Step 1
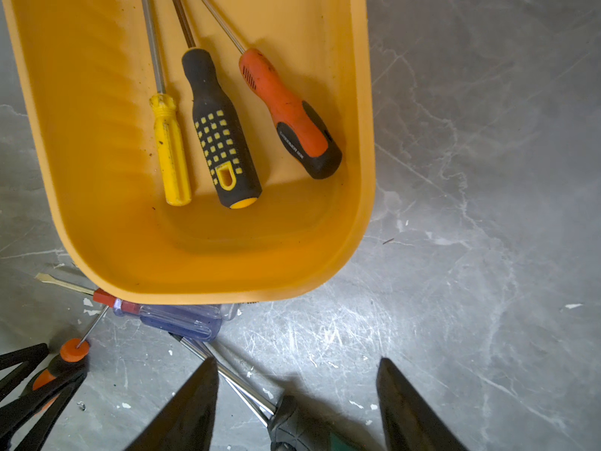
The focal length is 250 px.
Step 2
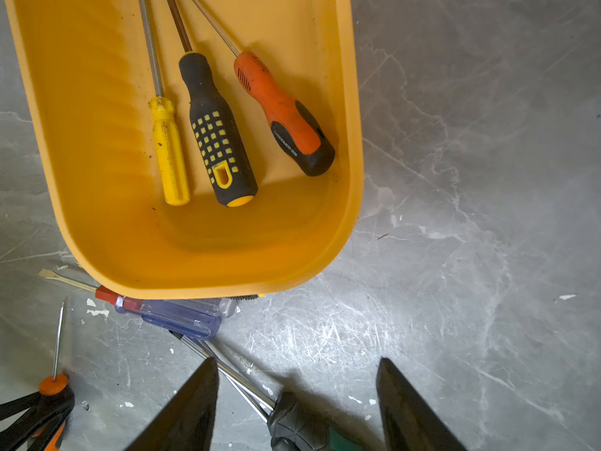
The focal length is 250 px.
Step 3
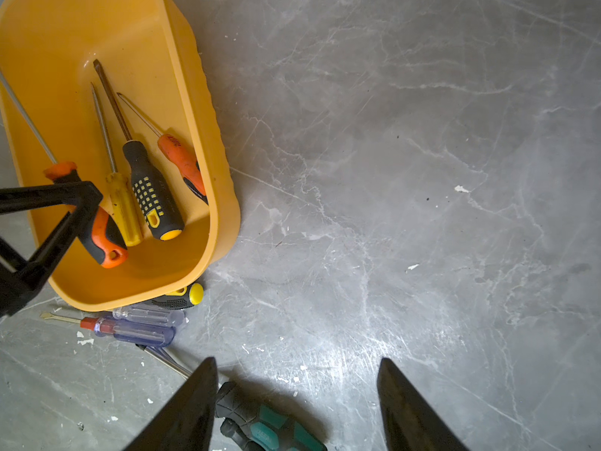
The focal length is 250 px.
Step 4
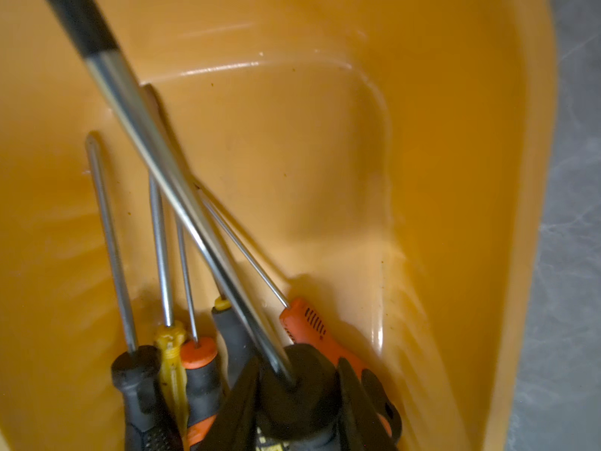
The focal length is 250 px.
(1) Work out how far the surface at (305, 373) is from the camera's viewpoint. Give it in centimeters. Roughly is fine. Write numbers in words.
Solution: eight centimetres
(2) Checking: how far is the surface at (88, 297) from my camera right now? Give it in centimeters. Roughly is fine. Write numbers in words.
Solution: eleven centimetres
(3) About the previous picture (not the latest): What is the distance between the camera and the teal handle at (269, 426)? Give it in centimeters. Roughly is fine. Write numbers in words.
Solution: twenty-two centimetres
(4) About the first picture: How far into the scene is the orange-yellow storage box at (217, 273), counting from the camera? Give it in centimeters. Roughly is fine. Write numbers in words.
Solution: fifteen centimetres
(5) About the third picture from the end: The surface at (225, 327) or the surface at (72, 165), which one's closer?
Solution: the surface at (72, 165)
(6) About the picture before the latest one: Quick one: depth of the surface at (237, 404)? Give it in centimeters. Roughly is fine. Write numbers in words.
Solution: twenty-two centimetres
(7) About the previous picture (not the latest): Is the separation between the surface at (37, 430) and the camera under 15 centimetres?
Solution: nope
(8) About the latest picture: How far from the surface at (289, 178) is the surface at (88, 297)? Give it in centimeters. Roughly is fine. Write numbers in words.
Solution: eleven centimetres
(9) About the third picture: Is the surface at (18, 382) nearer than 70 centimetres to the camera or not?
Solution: yep
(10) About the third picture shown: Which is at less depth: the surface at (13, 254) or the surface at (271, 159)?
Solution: the surface at (13, 254)
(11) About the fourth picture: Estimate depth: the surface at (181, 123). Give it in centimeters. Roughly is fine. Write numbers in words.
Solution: eleven centimetres
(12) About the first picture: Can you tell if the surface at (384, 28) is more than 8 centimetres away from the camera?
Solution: yep
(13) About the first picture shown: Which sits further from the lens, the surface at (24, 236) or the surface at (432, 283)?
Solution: the surface at (24, 236)
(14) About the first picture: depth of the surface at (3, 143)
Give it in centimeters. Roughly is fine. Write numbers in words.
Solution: twenty-one centimetres
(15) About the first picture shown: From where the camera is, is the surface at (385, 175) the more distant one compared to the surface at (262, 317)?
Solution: nope
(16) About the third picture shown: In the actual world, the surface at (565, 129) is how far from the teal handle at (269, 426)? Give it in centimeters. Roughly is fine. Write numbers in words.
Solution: thirty-two centimetres
